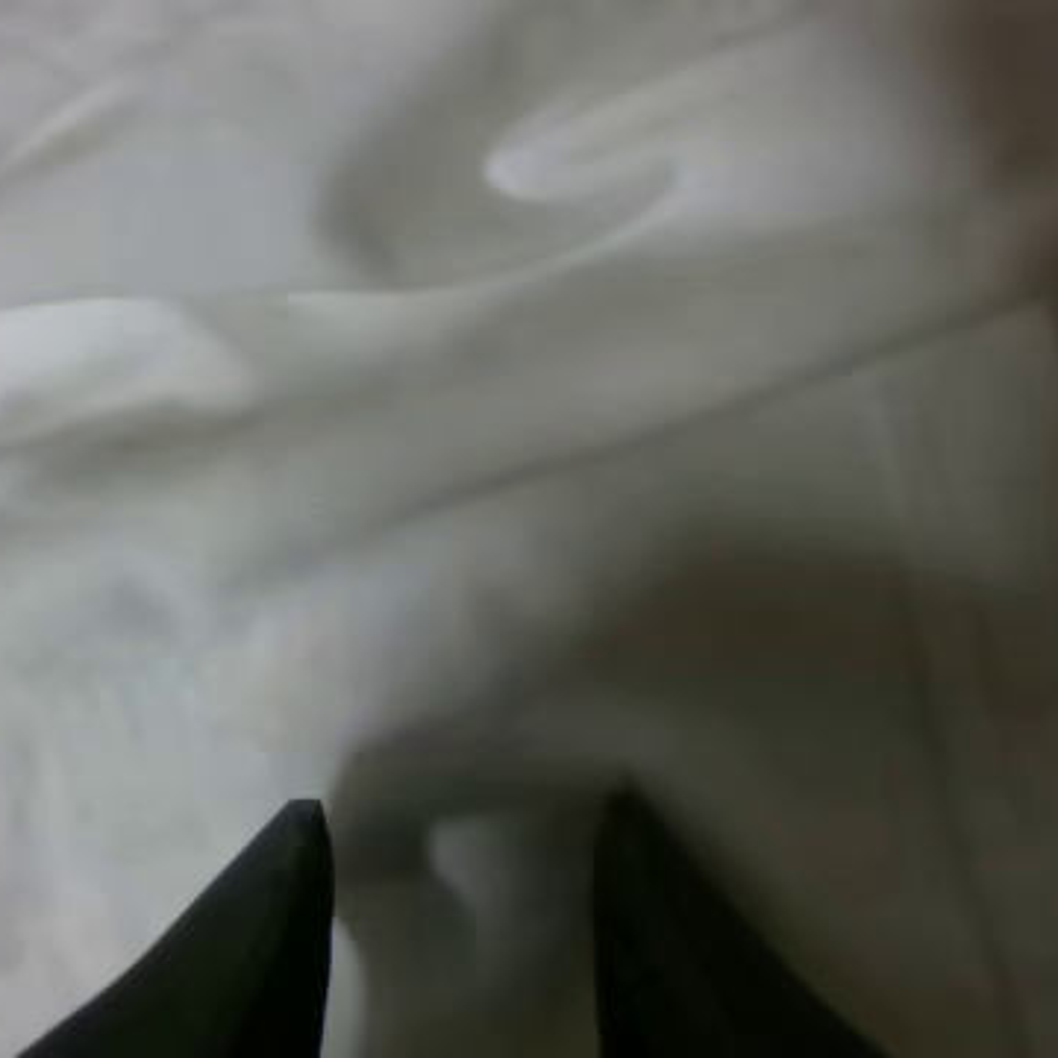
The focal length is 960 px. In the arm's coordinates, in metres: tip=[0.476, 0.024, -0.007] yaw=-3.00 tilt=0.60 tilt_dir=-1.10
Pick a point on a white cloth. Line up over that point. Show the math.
White cloth: at (224, 424)
Spot straight below the gripper: (480, 860)
Error right in the picture ~ -0.031 m
Error up in the picture ~ 0.049 m
Picture right, in the arm's axes = (cos(yaw), sin(yaw)) = (cos(-3.00), sin(-3.00)) = (-0.990, -0.141)
Picture up, in the arm's axes = (-sin(yaw), cos(yaw)) = (0.141, -0.990)
Move = error right * picture right + error up * picture up = -0.031 * (-0.990, -0.141) + 0.049 * (0.141, -0.990) = (0.038, -0.044) m
Goal = tip + move = (0.476, 0.024) + (0.038, -0.044) = (0.514, -0.020) m
Distance to move = sqrt(0.038**2 + (-0.044)**2) = 0.058 m
Lined up before the move (within 0.02 m)? 0.058 >= 0.02, so no
